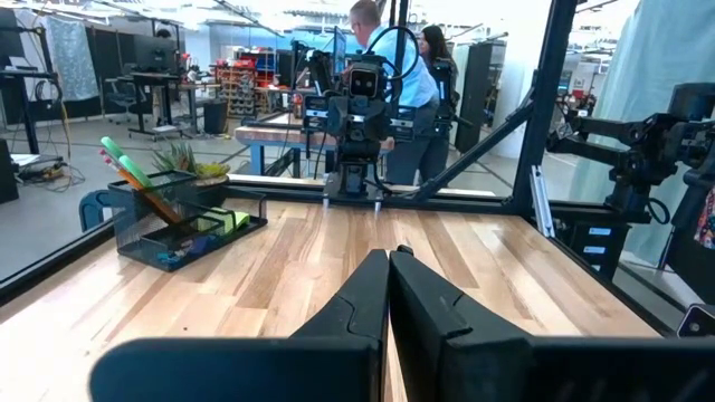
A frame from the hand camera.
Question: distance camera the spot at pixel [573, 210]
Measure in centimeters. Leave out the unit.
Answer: 75.0

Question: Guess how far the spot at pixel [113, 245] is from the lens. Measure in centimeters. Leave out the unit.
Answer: 51.7

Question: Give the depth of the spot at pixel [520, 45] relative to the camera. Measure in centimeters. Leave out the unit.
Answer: 402.5

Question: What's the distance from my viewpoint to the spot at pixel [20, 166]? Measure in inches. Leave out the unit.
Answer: 125.6

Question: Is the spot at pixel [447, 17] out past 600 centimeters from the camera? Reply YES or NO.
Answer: NO.

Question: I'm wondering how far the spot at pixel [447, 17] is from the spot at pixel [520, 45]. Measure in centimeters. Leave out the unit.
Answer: 87.3

